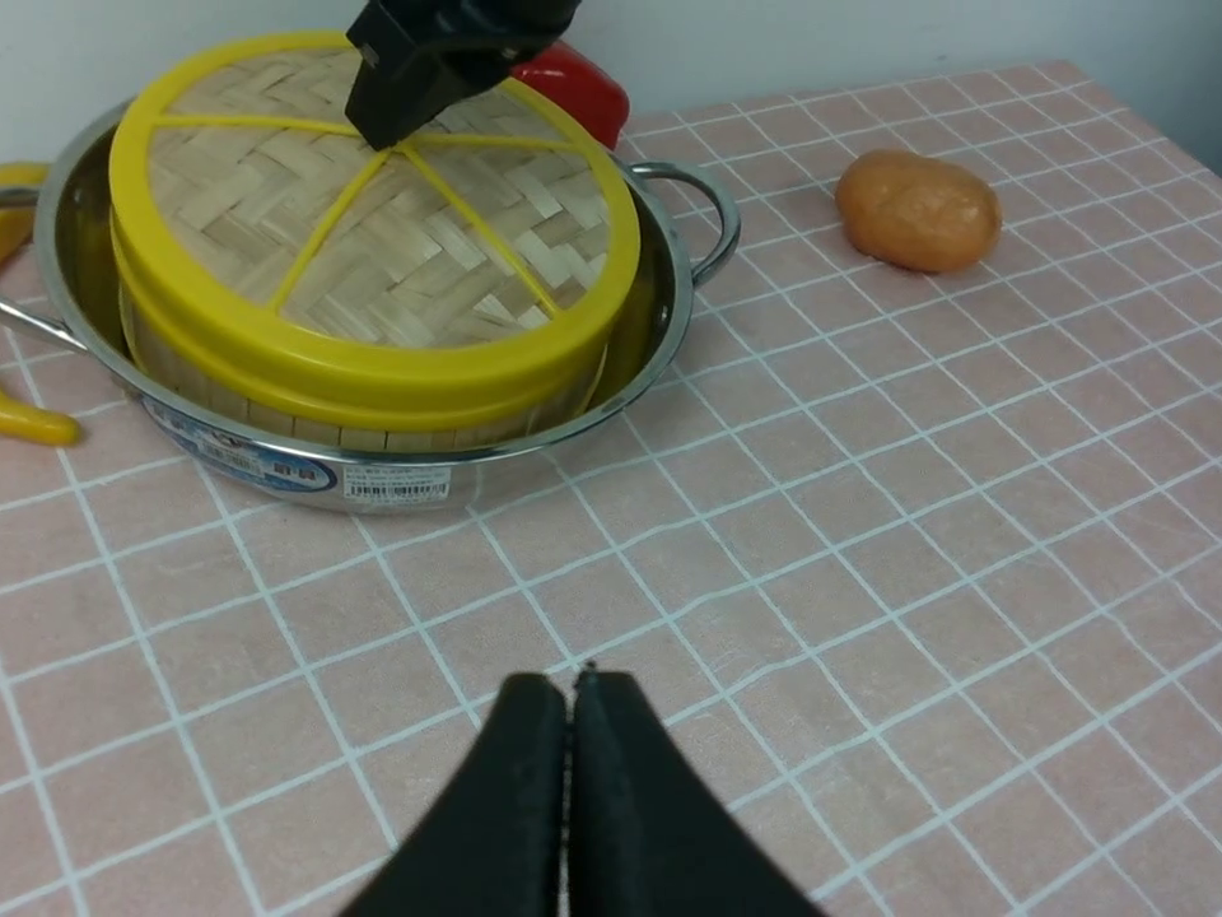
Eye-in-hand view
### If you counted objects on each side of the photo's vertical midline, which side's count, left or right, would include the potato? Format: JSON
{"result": "right"}

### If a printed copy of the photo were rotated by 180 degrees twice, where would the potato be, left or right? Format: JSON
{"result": "right"}

